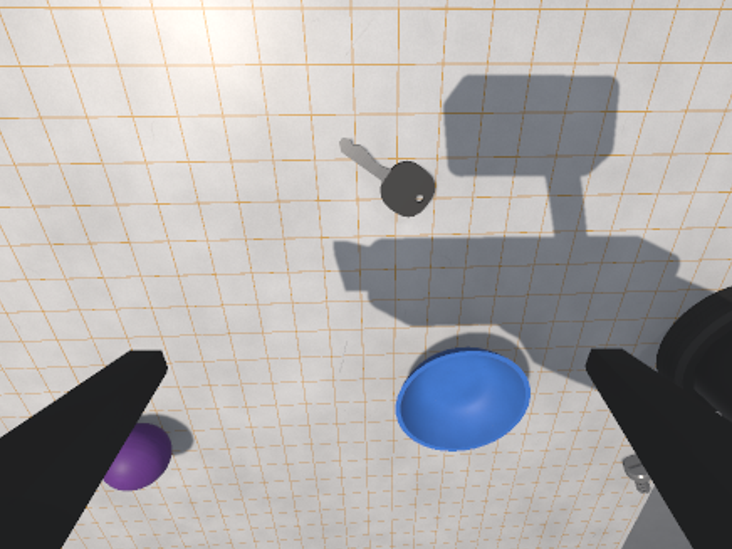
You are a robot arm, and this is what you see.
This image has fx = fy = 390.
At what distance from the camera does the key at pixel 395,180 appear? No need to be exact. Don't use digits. nineteen centimetres
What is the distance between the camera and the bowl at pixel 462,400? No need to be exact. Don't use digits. twenty-six centimetres
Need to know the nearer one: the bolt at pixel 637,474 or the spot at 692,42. the spot at 692,42
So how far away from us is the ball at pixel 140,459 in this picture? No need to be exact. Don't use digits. twenty-three centimetres
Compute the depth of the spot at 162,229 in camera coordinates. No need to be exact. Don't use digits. twenty centimetres
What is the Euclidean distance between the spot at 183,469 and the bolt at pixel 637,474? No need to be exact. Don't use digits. thirty-four centimetres
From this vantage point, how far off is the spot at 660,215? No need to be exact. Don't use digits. twenty-one centimetres
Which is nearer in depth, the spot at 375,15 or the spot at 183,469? the spot at 375,15
